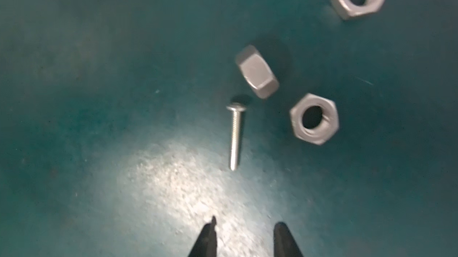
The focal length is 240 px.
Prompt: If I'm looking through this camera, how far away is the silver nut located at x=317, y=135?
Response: 13 cm.

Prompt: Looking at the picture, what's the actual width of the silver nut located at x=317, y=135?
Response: 3 cm.

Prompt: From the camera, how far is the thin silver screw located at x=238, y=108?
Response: 14 cm.

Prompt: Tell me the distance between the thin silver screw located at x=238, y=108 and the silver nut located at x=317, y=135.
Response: 5 cm.

